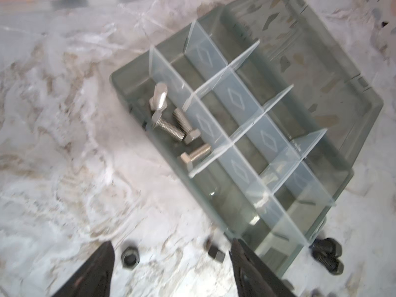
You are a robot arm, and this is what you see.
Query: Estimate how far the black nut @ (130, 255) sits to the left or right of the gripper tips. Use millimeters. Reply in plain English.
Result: The TCP must translate sideways to align with the black nut @ (130, 255), by 53 mm to the left.
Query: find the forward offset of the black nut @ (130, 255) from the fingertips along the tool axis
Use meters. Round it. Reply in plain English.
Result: Counting only the direction the gripper points, the black nut @ (130, 255) is ahead of the jaw tips by 0.07 m.
